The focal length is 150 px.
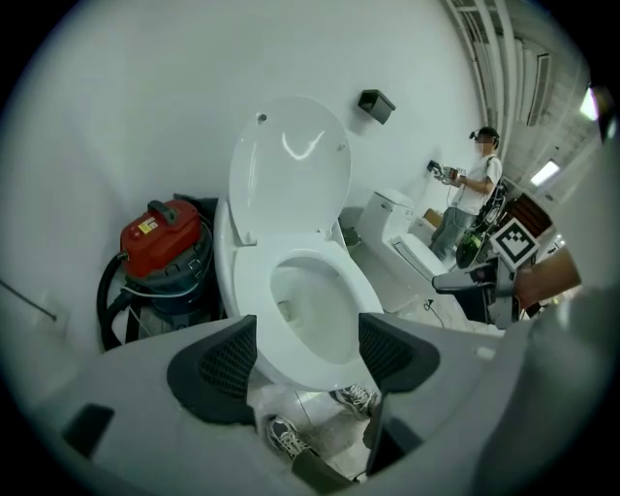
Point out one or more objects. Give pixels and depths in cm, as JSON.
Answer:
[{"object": "raised lid", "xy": [290, 164], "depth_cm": 36.8}]

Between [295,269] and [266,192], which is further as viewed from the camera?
[295,269]

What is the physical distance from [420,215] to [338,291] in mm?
2287

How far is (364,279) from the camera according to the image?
0.45 meters

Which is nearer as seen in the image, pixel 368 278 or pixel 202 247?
pixel 202 247

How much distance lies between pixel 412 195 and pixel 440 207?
1.54 metres

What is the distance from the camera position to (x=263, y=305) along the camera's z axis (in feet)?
0.92

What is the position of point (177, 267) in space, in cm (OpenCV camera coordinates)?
(-39.3, 6.8, 34.7)

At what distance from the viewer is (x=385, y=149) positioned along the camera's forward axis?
0.86m

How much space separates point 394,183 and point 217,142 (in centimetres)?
134.7

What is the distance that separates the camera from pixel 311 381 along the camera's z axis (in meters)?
0.20

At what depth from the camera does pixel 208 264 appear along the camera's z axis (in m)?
0.47

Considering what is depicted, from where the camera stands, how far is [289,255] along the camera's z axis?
0.42m

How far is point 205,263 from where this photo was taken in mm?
446

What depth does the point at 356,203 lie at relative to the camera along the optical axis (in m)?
1.11

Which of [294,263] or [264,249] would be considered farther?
[294,263]

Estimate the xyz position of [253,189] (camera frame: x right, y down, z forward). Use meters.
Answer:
(-0.142, -0.142, 0.344)

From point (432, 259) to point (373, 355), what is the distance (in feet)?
3.24
